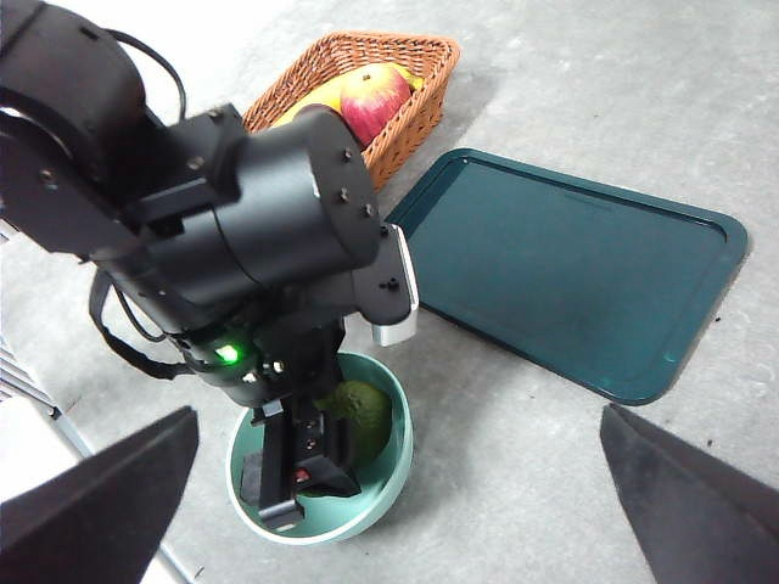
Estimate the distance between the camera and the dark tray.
40 centimetres
